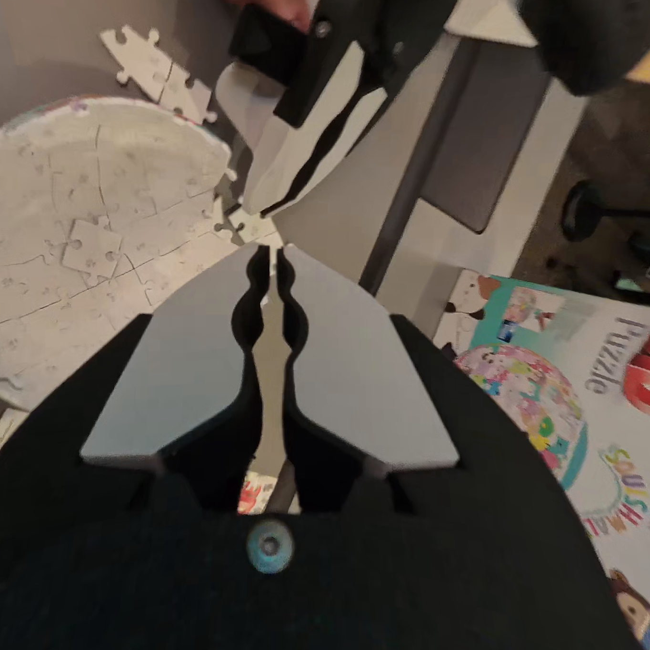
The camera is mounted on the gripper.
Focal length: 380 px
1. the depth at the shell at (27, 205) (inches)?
about 5.1 inches
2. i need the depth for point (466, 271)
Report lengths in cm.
about 37.7 centimetres
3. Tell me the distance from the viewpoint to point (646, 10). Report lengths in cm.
about 12.7 centimetres
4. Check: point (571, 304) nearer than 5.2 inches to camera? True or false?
false
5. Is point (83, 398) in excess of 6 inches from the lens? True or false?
false
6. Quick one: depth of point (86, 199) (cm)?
about 15.1 centimetres
